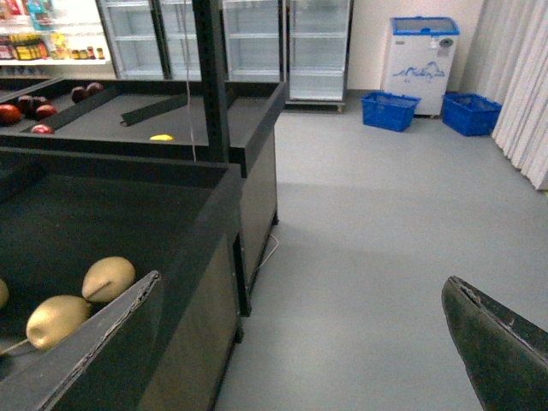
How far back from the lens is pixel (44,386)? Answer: Approx. 6.0 cm
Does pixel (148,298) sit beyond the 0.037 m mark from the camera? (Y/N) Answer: Y
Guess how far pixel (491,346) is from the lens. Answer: Approx. 8.0 cm
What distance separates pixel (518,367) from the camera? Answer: Approx. 7.3 cm
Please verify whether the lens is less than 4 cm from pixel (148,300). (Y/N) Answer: N
